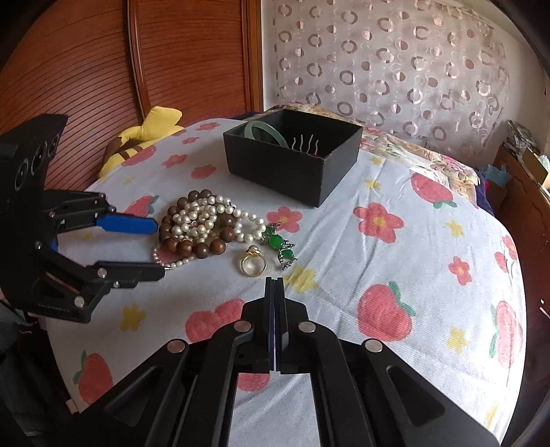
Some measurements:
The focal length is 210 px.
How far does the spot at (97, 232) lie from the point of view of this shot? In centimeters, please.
19.8 cm

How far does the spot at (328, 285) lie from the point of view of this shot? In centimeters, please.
15.4 cm

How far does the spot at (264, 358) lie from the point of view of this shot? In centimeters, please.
6.7 cm

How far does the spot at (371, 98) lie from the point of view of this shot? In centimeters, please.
148.5 cm

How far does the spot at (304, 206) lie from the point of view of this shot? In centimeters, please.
21.5 cm

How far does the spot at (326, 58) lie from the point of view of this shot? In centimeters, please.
142.0 cm

